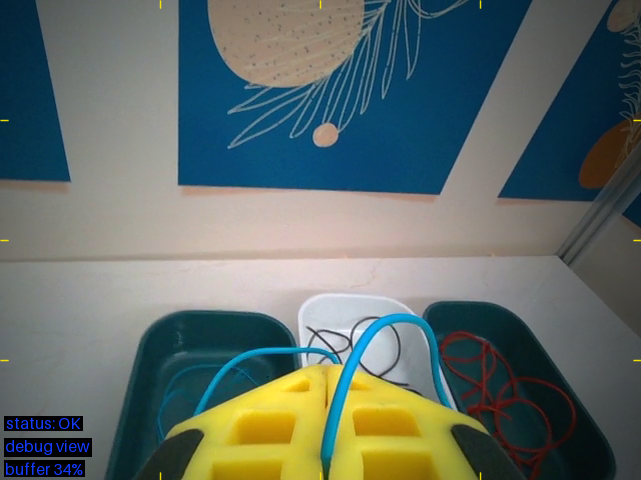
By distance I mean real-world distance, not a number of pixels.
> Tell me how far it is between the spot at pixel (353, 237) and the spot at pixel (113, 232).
36.3 cm
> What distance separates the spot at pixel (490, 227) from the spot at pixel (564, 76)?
28.3 cm
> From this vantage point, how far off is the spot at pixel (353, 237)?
66.9 cm
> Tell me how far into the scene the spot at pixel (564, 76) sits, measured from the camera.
57.5 cm
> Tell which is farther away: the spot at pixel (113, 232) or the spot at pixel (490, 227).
the spot at pixel (490, 227)
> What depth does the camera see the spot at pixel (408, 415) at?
7.0 cm
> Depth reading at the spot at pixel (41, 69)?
39.3 cm
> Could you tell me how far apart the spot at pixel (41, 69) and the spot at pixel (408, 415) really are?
48.4 cm
